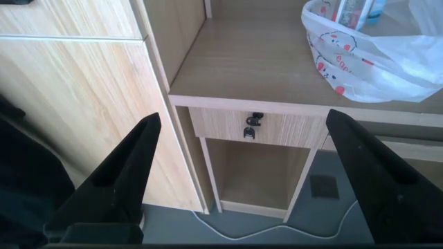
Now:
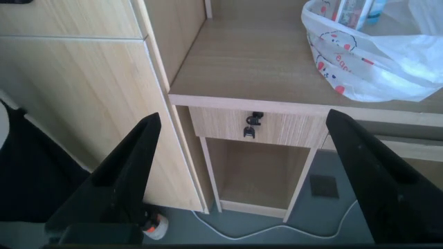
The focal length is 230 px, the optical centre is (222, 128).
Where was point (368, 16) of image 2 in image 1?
[368, 17]
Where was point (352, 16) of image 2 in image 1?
[352, 16]
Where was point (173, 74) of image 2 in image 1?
[173, 74]
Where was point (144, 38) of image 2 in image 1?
[143, 39]
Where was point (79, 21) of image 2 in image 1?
[79, 22]
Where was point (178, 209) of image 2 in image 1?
[178, 210]
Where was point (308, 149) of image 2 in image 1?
[308, 150]
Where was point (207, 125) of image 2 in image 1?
[207, 126]
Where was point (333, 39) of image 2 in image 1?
[333, 39]
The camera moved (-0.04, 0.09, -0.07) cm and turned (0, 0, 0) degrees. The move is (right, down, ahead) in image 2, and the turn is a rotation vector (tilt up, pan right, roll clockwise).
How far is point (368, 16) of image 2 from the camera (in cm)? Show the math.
Same point in image 1: (368, 17)
Lens distortion: small
Corrected for the turn = (368, 17) rotated by (0, 0, 0) degrees = (368, 17)
Disparity in y = 17 - 16 = 1 px, too small to triangulate
Estimated depth ~ 45.6 cm
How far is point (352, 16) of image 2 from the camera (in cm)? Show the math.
Same point in image 1: (352, 16)
Lens distortion: small
Corrected for the turn = (352, 16) rotated by (0, 0, 0) degrees = (352, 16)
Disparity in x = 352 - 352 = 0 px, too small to triangulate
Estimated depth ~ 39.0 cm
